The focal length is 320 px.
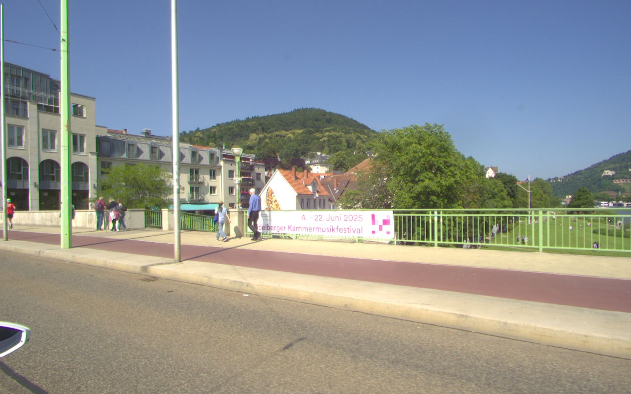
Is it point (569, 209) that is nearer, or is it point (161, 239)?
point (569, 209)

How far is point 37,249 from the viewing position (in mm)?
10820

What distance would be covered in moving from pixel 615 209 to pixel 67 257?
1420cm

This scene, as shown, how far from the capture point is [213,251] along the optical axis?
9341 mm

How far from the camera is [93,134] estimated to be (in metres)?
40.5

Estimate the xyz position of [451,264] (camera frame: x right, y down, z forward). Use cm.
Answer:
(287, 125, 685)

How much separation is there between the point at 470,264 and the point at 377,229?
360cm

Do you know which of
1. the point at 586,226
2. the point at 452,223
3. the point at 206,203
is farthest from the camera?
the point at 206,203

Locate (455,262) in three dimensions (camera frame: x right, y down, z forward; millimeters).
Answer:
(3046, 1252, 7025)

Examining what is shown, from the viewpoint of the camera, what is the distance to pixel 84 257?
356 inches

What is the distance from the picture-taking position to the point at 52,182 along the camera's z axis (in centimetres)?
3720

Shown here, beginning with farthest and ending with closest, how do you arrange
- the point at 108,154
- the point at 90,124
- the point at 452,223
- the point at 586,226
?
1. the point at 108,154
2. the point at 90,124
3. the point at 452,223
4. the point at 586,226

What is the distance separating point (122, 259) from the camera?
8418 millimetres

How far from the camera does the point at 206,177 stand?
5335 centimetres

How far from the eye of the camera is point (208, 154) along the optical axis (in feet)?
177

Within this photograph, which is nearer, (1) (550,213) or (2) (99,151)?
(1) (550,213)

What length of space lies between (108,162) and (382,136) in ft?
117

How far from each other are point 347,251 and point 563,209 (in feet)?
17.1

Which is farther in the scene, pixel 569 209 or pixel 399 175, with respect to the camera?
pixel 399 175

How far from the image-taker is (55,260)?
9.47m

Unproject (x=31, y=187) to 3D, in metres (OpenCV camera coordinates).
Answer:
(-31.37, -1.62, 35.61)

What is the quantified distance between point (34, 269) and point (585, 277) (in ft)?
39.8

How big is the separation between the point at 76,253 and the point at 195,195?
4446 cm
